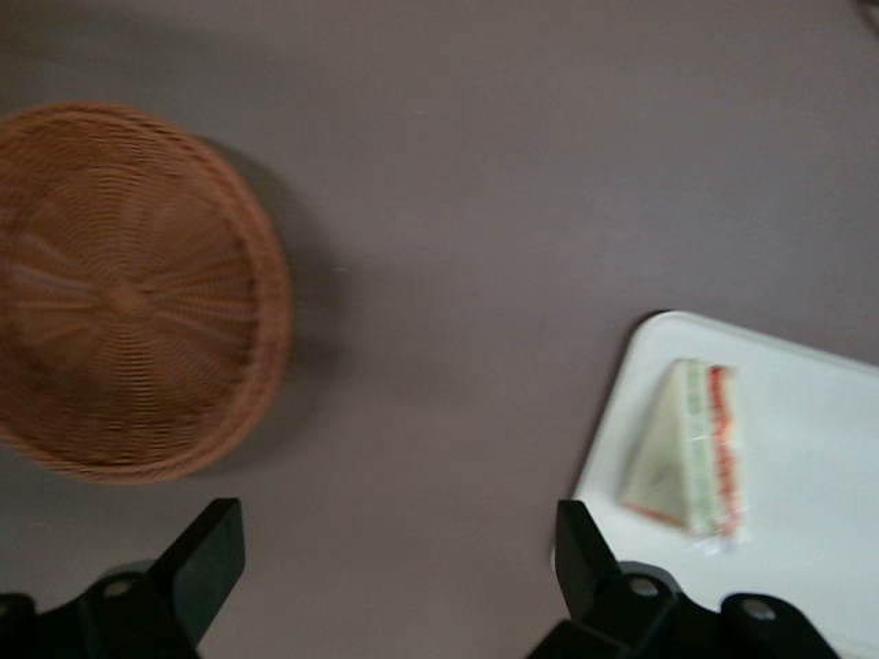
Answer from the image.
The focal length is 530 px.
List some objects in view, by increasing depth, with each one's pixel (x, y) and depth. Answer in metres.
- wrapped sandwich: [686, 470]; 0.446 m
- white tray: [811, 420]; 0.448 m
- brown wicker basket: [146, 320]; 0.449 m

